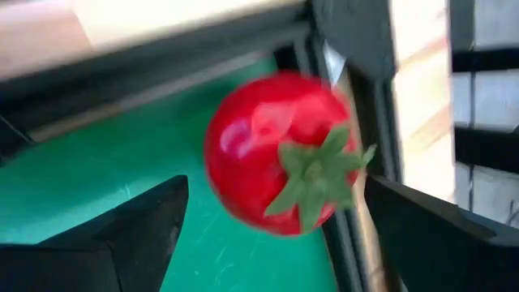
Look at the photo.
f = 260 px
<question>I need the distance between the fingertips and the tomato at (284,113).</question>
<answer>My estimate: 3.1 centimeters.</answer>
